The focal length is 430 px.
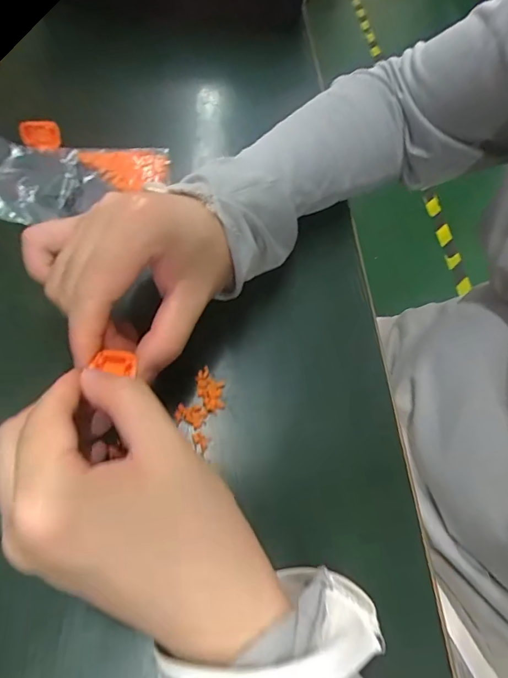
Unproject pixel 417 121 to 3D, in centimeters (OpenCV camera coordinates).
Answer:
(13.3, -17.7, 34.8)

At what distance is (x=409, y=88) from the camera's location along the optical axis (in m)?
0.344

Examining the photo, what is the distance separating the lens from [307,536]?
0.392 m

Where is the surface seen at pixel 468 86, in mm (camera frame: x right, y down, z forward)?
(158, -185, 315)

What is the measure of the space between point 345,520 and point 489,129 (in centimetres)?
34.7

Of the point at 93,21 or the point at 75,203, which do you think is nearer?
the point at 75,203

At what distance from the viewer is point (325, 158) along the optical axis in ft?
1.095

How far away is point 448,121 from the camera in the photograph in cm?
33.5

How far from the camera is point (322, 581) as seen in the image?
6.76 inches

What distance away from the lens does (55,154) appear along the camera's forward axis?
365 mm

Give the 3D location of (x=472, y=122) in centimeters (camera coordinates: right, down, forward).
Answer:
(16.6, -16.5, 32.6)

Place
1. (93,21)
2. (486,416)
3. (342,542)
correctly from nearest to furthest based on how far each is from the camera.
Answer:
(486,416)
(342,542)
(93,21)

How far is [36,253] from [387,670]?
0.388 m

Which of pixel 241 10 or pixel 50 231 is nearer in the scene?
pixel 50 231

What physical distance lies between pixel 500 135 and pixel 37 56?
0.536 metres

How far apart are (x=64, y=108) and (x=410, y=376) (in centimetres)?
63.1

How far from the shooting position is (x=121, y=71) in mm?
584

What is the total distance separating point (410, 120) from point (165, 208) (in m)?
0.245

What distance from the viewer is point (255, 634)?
150mm

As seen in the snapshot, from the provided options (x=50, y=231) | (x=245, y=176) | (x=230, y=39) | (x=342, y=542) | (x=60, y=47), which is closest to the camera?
(x=50, y=231)

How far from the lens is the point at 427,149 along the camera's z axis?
1.152 ft

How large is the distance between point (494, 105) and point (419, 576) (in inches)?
14.90

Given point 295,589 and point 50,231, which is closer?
point 295,589
